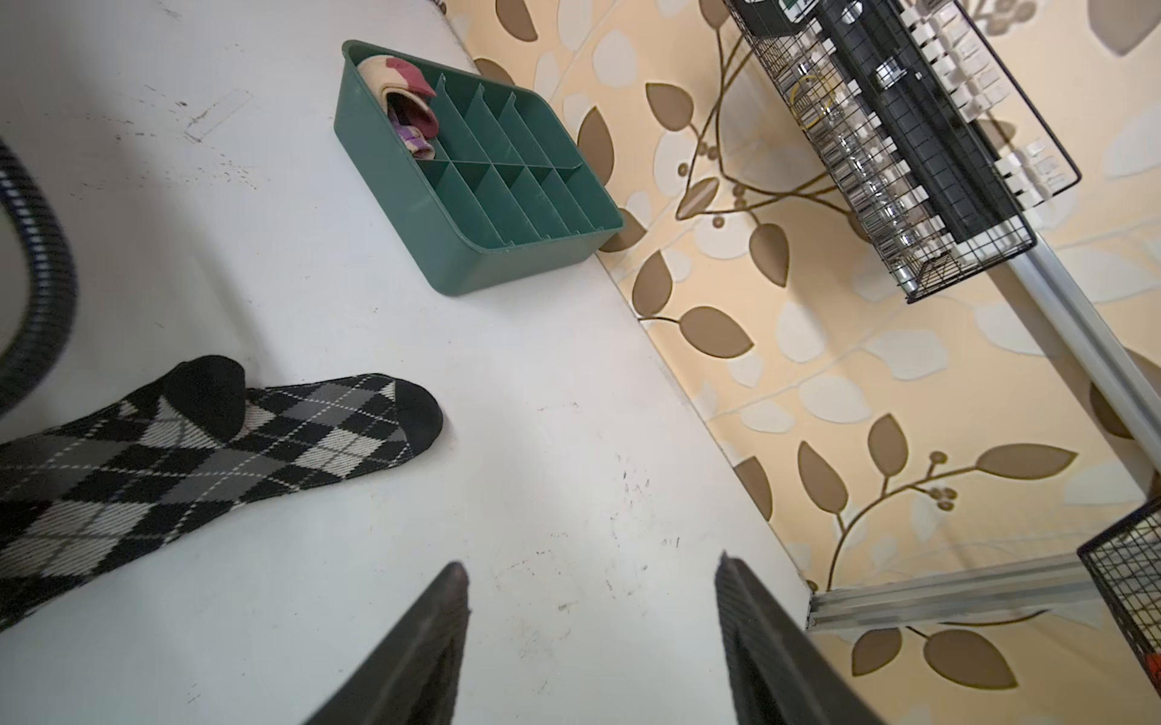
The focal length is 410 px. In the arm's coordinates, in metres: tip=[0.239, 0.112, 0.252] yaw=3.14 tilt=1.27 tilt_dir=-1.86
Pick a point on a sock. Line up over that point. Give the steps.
Sock: at (199, 446)
Where the gripper would land: (306, 662)
Gap right in the image ≈ -0.095 m
Gap up in the image ≈ 0.093 m
Image right, in the arm's axes = (cos(yaw), sin(yaw)) = (cos(3.14), sin(3.14)) = (-1.000, 0.002)
Image up, in the arm's axes = (-sin(yaw), cos(yaw)) = (-0.002, -1.000)
Move = gap right * image right + gap up * image up = -0.095 * (-1.000, 0.002) + 0.093 * (-0.002, -1.000) = (0.095, -0.093) m
Goal = tip + move = (0.239, 0.112) + (0.095, -0.093) = (0.334, 0.019) m
Length of the move = sqrt(0.095^2 + (-0.093)^2) = 0.133 m
Lined up to begin with (within 0.02 m)? 0.133 >= 0.02, so no
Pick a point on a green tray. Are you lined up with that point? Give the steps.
Green tray: at (505, 209)
Where the gripper would land: (306, 662)
Gap right in the image ≈ 0.035 m
Gap up in the image ≈ 0.396 m
Image right, in the arm's axes = (cos(yaw), sin(yaw)) = (cos(3.14), sin(3.14)) = (-1.000, 0.002)
Image up, in the arm's axes = (-sin(yaw), cos(yaw)) = (-0.002, -1.000)
Move = gap right * image right + gap up * image up = 0.035 * (-1.000, 0.002) + 0.396 * (-0.002, -1.000) = (-0.036, -0.396) m
Goal = tip + move = (0.239, 0.112) + (-0.036, -0.396) = (0.203, -0.284) m
Length of the move = sqrt((-0.036)^2 + (-0.396)^2) = 0.398 m
Lined up (within 0.02 m)? 0.398 >= 0.02, so no
